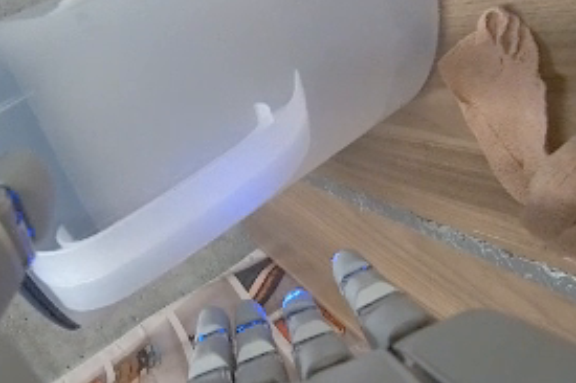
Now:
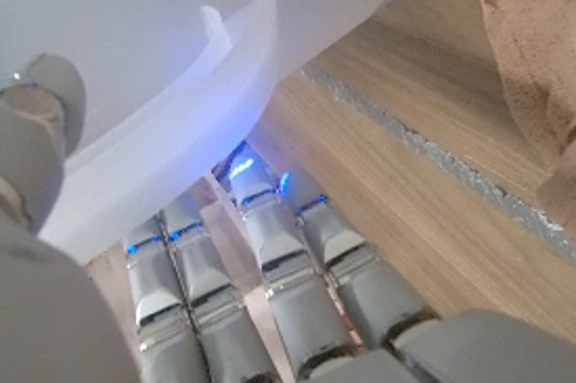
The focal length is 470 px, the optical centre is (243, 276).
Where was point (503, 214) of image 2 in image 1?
[514, 275]
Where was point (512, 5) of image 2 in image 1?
[481, 102]
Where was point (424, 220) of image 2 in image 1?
[449, 302]
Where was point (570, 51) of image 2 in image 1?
[528, 122]
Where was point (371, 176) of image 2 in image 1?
[398, 273]
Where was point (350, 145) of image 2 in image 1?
[377, 248]
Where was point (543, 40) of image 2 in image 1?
[508, 120]
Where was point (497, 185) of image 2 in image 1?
[503, 249]
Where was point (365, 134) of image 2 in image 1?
[388, 235]
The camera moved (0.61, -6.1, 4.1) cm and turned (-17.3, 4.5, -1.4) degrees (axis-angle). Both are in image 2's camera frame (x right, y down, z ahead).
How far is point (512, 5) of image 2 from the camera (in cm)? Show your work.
Same point in image 1: (481, 102)
Lens distortion: small, but non-square pixels can throw off triangulation
Estimated depth ~ 19.3 cm
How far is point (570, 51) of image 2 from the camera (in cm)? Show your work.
Same point in image 1: (528, 122)
Lens distortion: small, but non-square pixels can throw off triangulation
Estimated depth ~ 17.9 cm
